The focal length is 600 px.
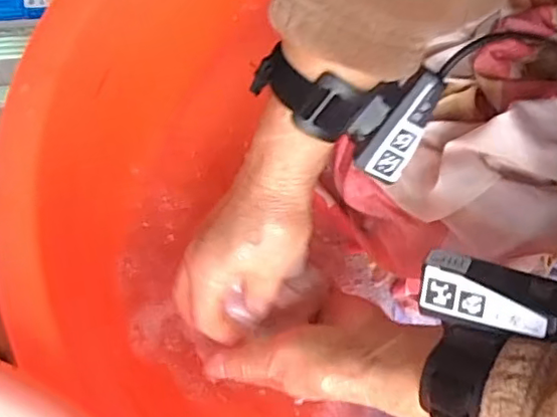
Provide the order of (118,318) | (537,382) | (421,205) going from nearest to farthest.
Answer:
(537,382) < (421,205) < (118,318)

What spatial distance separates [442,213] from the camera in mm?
385

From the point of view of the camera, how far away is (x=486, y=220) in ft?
1.20

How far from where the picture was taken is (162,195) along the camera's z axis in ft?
1.64

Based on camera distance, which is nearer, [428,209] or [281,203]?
[281,203]

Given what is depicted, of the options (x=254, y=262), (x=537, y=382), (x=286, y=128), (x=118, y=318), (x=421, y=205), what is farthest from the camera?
(x=118, y=318)

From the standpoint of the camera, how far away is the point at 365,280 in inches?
18.92

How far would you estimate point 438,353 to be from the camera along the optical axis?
1.078ft

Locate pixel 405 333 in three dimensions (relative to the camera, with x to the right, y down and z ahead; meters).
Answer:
(0.076, 0.075, 0.364)

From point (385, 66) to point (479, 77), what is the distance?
11.6 centimetres

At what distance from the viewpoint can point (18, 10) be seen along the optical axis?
0.48 meters

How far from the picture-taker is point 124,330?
448 mm

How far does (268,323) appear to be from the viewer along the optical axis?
42.2 centimetres

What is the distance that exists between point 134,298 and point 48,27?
210 mm

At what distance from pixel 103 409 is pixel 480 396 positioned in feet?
0.69

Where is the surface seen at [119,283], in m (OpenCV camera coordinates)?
(-0.125, 0.059, 0.467)

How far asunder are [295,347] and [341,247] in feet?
0.41

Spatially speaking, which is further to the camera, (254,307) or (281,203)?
(254,307)

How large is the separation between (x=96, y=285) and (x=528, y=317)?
0.974 ft

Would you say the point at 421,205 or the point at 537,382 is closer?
the point at 537,382

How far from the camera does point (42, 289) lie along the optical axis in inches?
15.29

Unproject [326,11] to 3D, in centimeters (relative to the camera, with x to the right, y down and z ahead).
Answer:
(2.3, -9.4, 28.5)
